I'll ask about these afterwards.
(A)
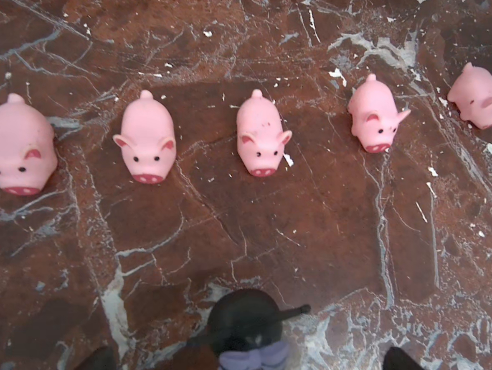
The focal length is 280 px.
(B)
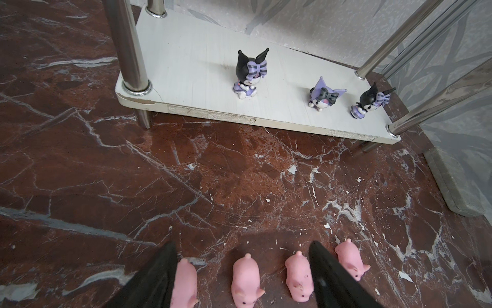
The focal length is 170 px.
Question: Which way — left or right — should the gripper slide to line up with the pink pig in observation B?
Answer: right

